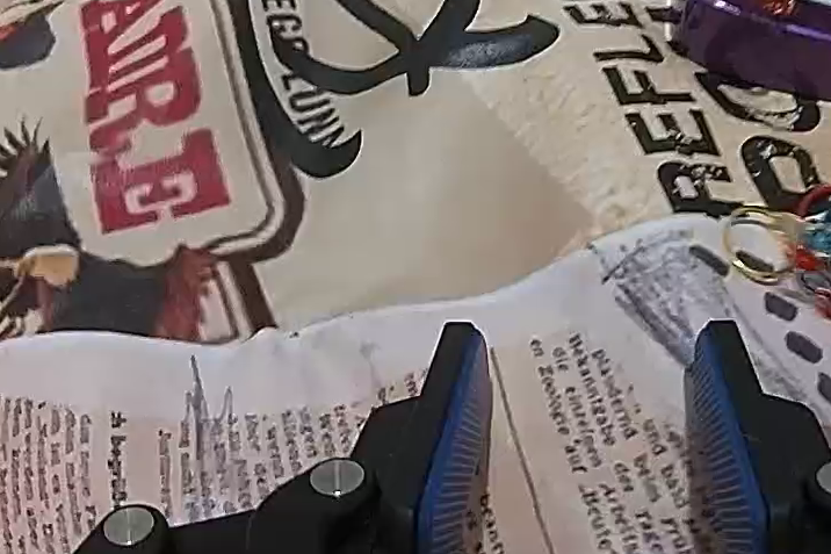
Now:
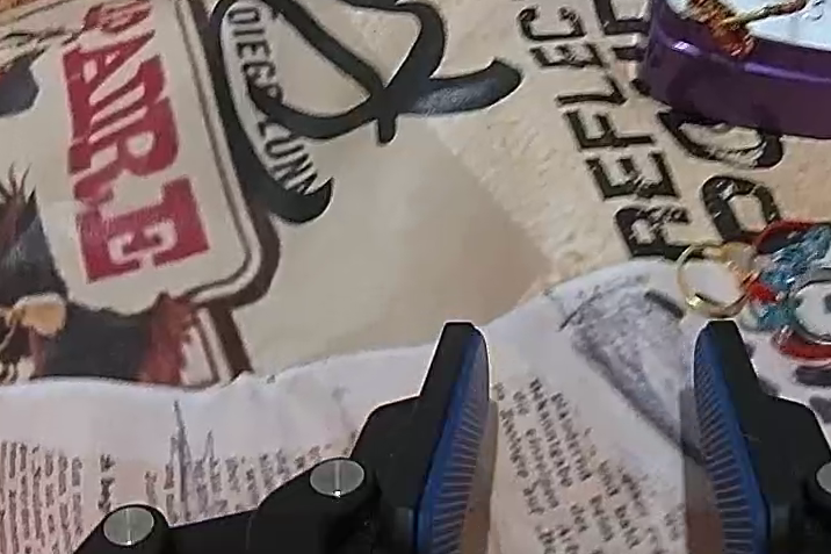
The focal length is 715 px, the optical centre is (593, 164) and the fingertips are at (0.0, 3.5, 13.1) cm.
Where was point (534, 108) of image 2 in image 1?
[570, 64]
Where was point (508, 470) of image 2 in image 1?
[548, 428]
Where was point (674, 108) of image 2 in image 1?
[711, 70]
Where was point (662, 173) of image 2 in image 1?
[702, 131]
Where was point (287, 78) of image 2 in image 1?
[313, 31]
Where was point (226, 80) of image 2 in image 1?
[251, 32]
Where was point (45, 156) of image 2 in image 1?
[60, 107]
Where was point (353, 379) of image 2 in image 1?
[381, 335]
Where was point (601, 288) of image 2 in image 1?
[644, 242]
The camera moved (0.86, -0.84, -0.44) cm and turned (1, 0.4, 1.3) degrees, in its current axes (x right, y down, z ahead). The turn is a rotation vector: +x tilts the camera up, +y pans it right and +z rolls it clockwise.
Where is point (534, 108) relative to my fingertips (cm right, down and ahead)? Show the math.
Same point in image 1: (570, 64)
Lens distortion: small
Corrected for the turn = (570, 64) rotated by (-1, -0.4, -1.3) degrees = (563, 77)
Parallax in y = 77 - 108 = -31 px
Pixels from centre = 77 - 164 = -87 px
Depth = (focal length × move down - pixels from centre × move ahead) / parallax = (715 × (-0.84) - (-87) × (-0.44)) / (-31) = (-600.6 - 38.28) / (-31) = -638.88 / (-31) = 20.6 cm
Right of the camera = (x - centre x) × depth / focal length = (534 - 593) × 20.6 / 715 = -1.7 cm
Down from the camera = (y - centre y) × depth / focal length = (108 - 164) × 20.6 / 715 = -1.6 cm
Offset = (right, down, depth) - fingertips = (-1.7, -1.6, 20.6) - (0.0, 3.5, 13.1) = (-1.7, -5.1, 7.5) cm
Would the fingertips close on that exact spot? no
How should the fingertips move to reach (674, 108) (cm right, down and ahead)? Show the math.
Same point in image 1: (711, 70)
Lens distortion: small
Corrected for the turn = (711, 70) rotated by (-1, -0.4, -1.3) degrees = (704, 80)
Parallax in x = 704 - 674 = 30 px
Pixels from centre = 704 - 593 = 111 px
Depth = (focal length × move right - pixels from centre × move ahead) / parallax = (715 × 0.86 - 111 × (-0.44)) / 30 = (614.9 - (-48.84)) / 30 = 663.74 / 30 = 22.1 cm
Right of the camera = (x - centre x) × depth / focal length = (674 - 593) × 22.1 / 715 = 2.5 cm
Down from the camera = (y - centre y) × depth / focal length = (108 - 164) × 22.1 / 715 = -1.7 cm
Offset = (right, down, depth) - fingertips = (2.5, -1.7, 22.1) - (0.0, 3.5, 13.1) = (2.5, -5.2, 9.0) cm
Would the fingertips close on that exact spot? no
